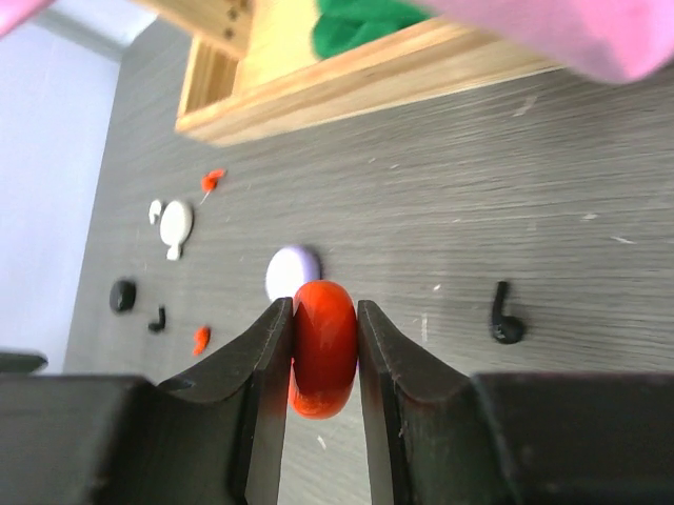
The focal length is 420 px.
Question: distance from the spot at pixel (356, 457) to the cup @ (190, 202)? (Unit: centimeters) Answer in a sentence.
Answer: I don't see the cup anywhere in the frame.

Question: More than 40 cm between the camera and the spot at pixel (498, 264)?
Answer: No.

